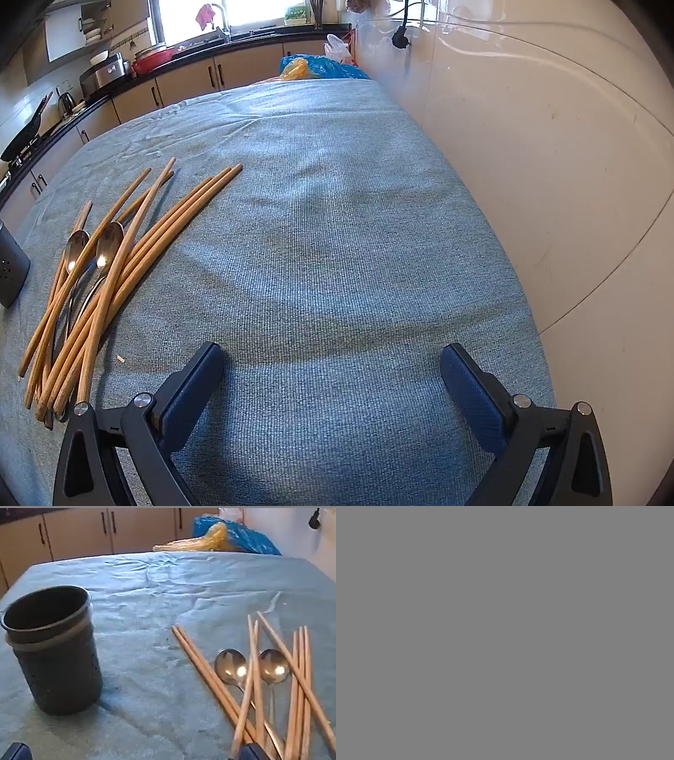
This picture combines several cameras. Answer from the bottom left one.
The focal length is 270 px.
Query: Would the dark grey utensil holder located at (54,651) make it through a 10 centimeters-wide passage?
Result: Yes.
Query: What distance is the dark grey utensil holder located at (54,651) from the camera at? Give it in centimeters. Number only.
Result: 20.8
